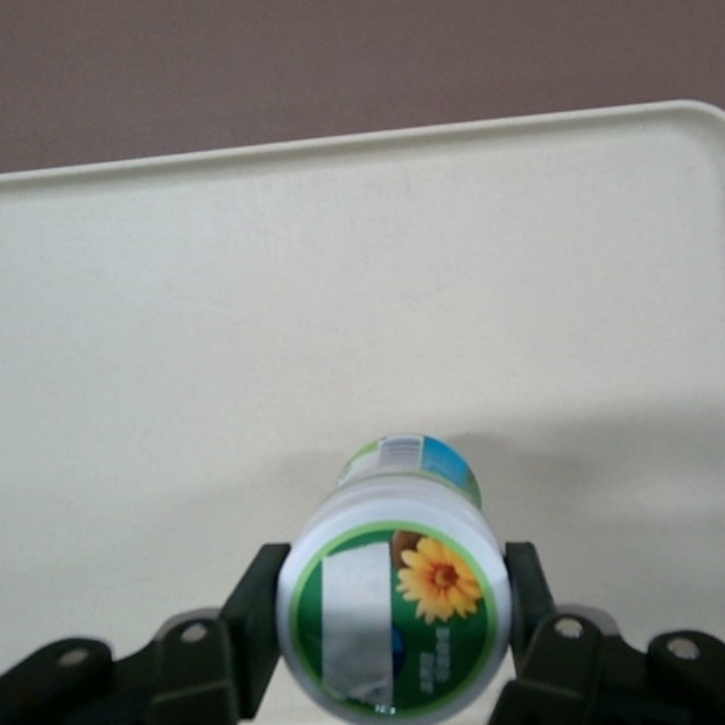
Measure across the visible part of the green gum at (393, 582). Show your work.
Real size ~ 5.1 cm
Endpoints: (308, 523), (501, 656)
Size in pixels = sqrt((501 - 308)**2 + (656 - 523)**2) = 234 px
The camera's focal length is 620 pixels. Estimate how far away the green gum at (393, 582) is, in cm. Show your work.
Depth = focal length * real size / size in pixels = 620 * 5.1 / 234 = 13.5 cm
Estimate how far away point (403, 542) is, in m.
0.132
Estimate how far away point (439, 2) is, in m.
0.266
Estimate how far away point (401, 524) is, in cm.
13.2
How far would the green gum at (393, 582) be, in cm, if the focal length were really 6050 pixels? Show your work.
Depth = focal length * real size / size in pixels = 6050 * 5.1 / 234 = 131.9 cm
